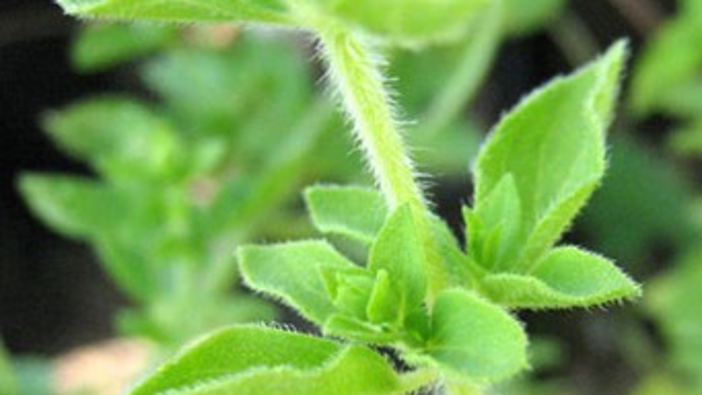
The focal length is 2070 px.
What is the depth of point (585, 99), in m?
0.14
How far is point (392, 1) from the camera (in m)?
0.10
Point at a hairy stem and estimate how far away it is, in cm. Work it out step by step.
Position in the image: (379, 134)
Edge pixels: (332, 25), (443, 286)
Size in pixels = sqrt((443 - 332)**2 + (286 - 25)**2) = 284 px
Actual size ~ 1.7 cm
Distance = focal length * actual size / size in pixels = 2070 * 1.7 / 284 = 12.4 cm
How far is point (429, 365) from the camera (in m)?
0.13
